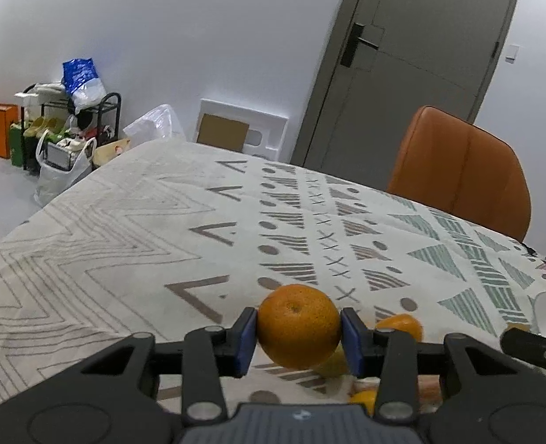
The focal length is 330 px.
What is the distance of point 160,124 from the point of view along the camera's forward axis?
1431mm

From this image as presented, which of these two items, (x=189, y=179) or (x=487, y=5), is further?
(x=487, y=5)

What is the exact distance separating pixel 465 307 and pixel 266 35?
1.502 meters

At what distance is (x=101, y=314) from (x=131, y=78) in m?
1.690

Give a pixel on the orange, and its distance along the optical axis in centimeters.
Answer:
[298, 326], 12.1 centimeters

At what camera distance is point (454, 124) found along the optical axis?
703 millimetres

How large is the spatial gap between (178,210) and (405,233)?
10.49 inches

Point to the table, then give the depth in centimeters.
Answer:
(128, 229), 26.2 centimeters

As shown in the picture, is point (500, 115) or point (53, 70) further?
point (53, 70)

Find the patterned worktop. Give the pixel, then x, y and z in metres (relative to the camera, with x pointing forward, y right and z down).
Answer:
(128, 251), at (0.239, -0.114, 0.022)

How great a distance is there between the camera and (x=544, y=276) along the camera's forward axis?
15.20 inches

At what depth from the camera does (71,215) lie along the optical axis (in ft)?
0.843

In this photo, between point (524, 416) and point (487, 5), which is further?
point (487, 5)

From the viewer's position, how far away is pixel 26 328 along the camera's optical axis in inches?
6.06

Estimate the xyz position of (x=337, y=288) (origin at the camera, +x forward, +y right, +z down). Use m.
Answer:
(0.258, 0.052, 0.053)

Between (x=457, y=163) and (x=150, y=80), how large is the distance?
4.874ft

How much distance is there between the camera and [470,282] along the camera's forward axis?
0.324m

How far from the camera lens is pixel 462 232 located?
0.447m

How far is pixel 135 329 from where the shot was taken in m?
0.182

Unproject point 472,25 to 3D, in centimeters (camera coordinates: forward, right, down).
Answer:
(123.7, 99.8, -104.0)
